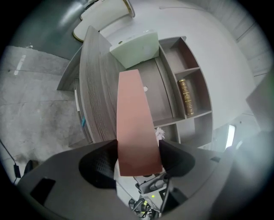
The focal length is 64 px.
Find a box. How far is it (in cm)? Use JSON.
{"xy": [132, 120], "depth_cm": 10.1}
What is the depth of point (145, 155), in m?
0.077
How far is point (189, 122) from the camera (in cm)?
45.8
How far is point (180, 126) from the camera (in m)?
0.486
